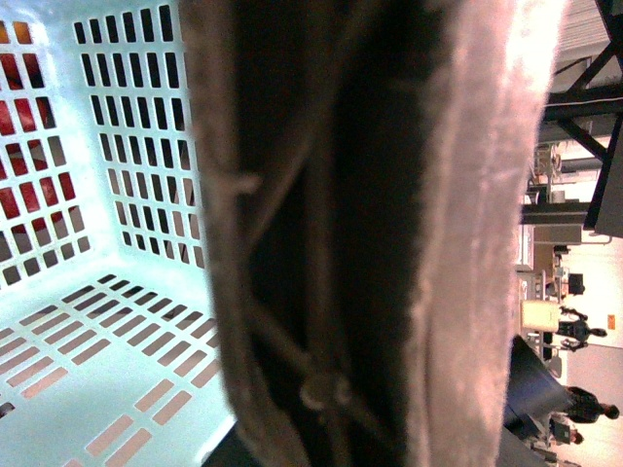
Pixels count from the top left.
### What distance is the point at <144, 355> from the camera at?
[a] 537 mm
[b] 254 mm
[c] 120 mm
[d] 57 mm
[b] 254 mm

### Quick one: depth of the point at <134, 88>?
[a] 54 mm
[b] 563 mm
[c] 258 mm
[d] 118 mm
[c] 258 mm

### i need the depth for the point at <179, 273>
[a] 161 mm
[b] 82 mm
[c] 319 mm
[c] 319 mm

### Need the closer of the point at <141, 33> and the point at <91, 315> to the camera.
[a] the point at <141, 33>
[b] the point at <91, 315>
[a] the point at <141, 33>

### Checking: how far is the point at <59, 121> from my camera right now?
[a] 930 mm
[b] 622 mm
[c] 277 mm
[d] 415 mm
[c] 277 mm

